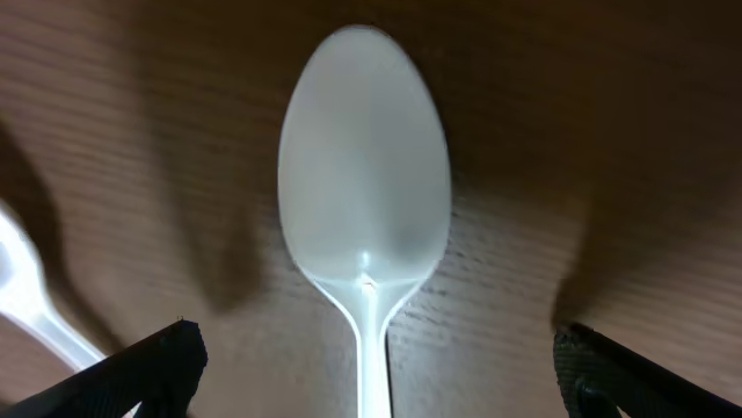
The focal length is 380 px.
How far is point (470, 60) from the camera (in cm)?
7.1
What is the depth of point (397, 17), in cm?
6.9
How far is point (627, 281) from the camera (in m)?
0.091
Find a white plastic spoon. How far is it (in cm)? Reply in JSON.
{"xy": [364, 163], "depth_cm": 7.7}
